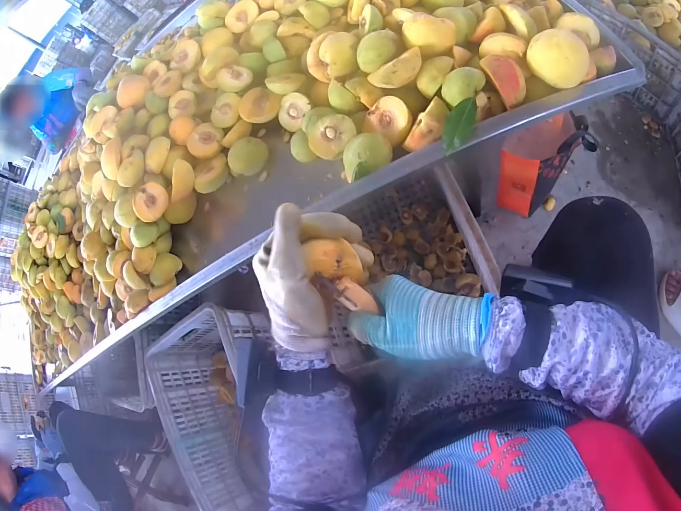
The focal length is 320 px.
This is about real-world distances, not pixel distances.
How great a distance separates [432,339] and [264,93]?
429 millimetres

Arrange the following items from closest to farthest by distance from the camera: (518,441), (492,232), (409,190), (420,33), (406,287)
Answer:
(518,441) → (406,287) → (420,33) → (492,232) → (409,190)

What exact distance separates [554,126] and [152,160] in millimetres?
800

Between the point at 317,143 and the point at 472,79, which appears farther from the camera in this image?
the point at 317,143

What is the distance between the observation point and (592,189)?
1.990ft

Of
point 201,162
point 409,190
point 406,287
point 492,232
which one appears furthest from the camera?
point 409,190

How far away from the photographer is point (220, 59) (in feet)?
1.400

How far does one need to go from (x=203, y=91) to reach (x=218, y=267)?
1.173 ft

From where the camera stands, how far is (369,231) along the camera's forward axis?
0.834m

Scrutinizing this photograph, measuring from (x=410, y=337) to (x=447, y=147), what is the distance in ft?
0.643

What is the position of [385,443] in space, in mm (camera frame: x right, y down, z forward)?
(47, 213, 318)

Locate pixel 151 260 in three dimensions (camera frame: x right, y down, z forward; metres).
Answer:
(-0.322, 0.006, 0.481)

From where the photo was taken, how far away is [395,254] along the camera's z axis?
774 millimetres

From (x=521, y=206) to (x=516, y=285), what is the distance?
1.590 ft

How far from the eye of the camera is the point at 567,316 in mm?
208

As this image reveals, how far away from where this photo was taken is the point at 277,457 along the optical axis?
0.279 m

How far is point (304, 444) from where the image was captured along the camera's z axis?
27.0 centimetres

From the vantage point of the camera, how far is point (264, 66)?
18.43 inches

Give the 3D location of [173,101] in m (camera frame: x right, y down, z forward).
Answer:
(-0.311, -0.279, 0.483)

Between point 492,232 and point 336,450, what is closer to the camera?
point 336,450

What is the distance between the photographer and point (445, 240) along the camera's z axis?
710 mm

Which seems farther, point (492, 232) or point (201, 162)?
point (492, 232)

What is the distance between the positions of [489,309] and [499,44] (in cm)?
30.5
